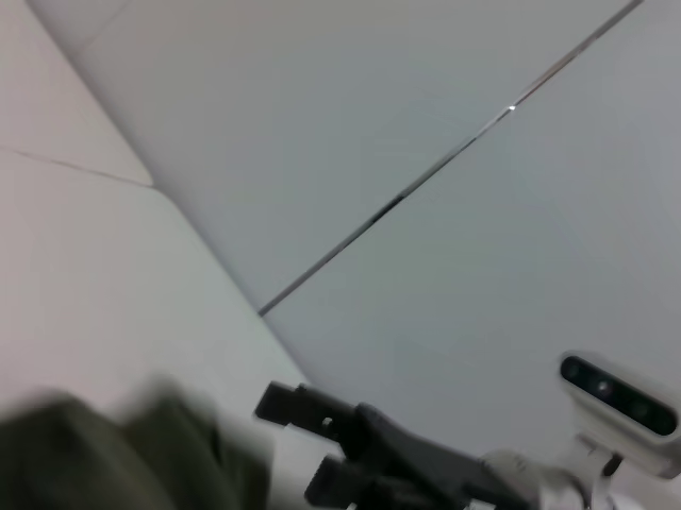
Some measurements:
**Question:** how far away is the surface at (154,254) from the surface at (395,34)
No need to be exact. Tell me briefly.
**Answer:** Straight-line distance, the surface at (395,34) to the surface at (154,254): 0.33m.

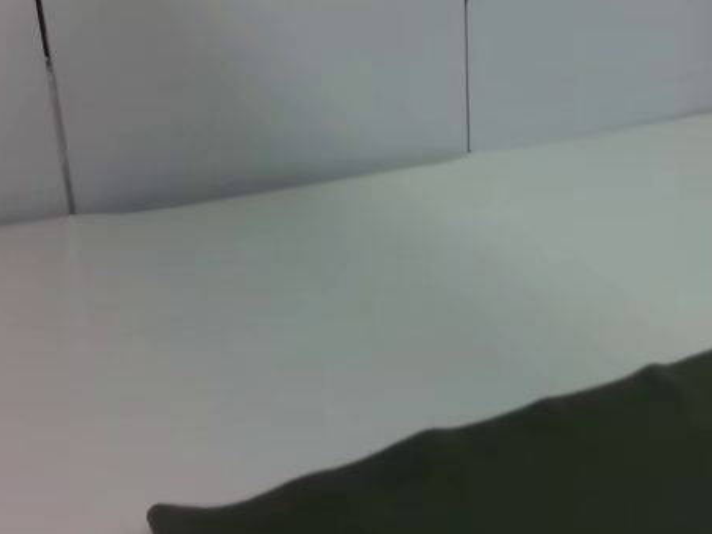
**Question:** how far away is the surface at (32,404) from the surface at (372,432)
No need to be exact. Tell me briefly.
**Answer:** Straight-line distance, the surface at (372,432) to the surface at (32,404): 0.18m.

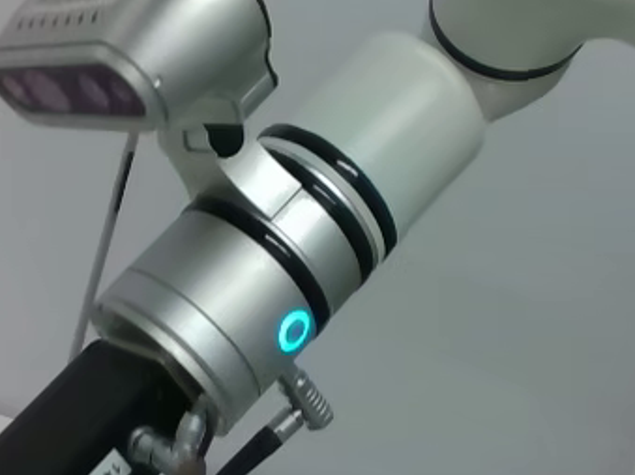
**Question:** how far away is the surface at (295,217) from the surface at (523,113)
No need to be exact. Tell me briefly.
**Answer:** Straight-line distance, the surface at (523,113) to the surface at (295,217): 0.41m.

